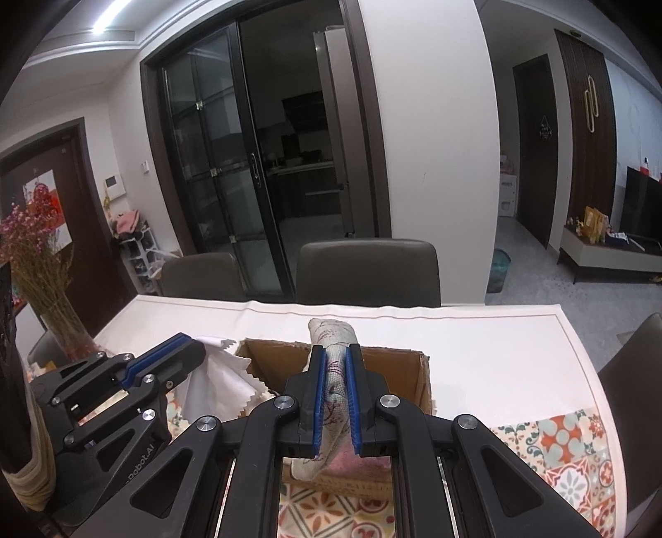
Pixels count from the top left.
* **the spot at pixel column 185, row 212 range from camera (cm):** 165.8
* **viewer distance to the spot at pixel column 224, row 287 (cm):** 72.6
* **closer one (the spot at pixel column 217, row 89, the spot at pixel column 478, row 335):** spot at pixel column 478, row 335
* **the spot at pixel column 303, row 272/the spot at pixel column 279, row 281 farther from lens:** spot at pixel column 279, row 281
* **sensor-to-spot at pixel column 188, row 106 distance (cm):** 118.6
